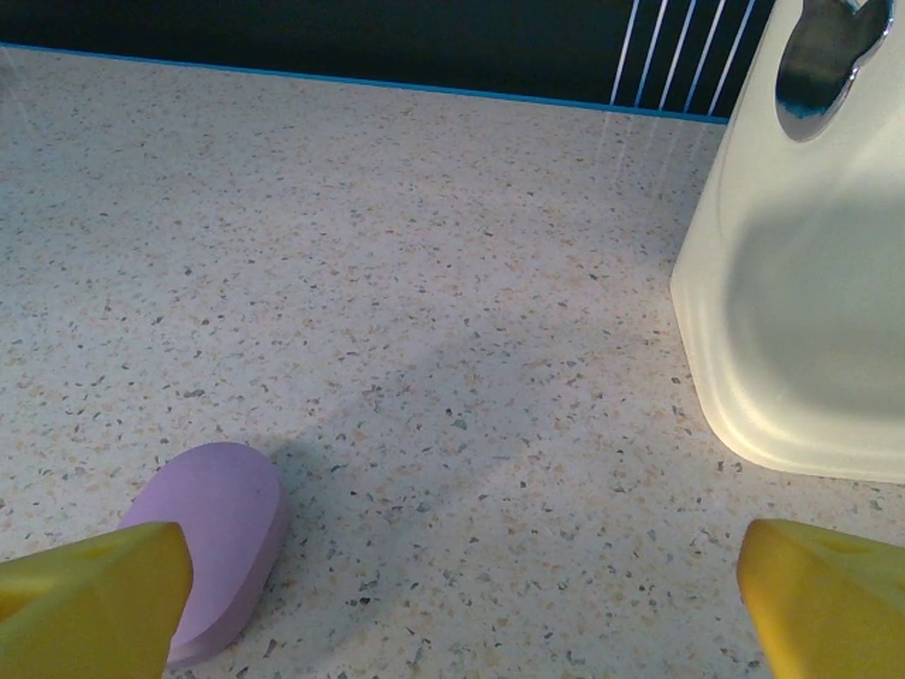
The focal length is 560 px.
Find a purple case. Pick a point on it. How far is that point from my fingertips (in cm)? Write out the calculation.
Where the fingertips would meet: at (462, 550), depth ≈ 9.3 cm
Purple case: at (218, 488), depth ≈ 15.7 cm
Ahead = object depth - fingertip depth = 15.7 - 9.3 = 6.4 cm
Right of the fingertips ≈ -6.9 cm
Down from the fingertips ≈ 0.6 cm
Straight-line distance = √(ahead² + right² + down²) = √(6.4² + (-6.9)² + 0.6²) = 9.4 cm
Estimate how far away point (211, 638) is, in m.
0.138
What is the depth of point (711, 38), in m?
0.381
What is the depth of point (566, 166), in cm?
33.6
